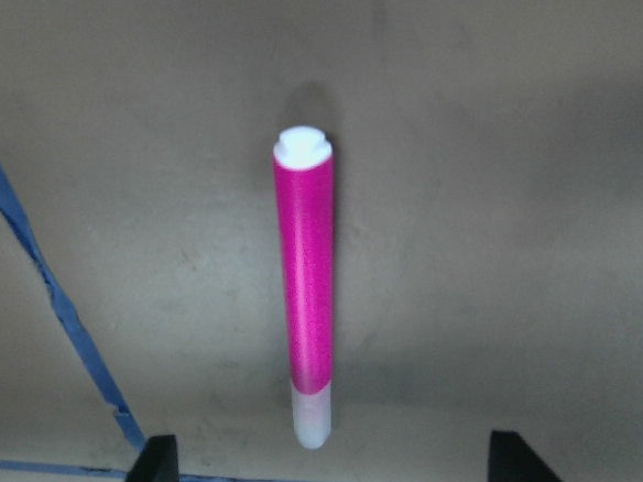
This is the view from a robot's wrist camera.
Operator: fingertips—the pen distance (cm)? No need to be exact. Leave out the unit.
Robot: 5
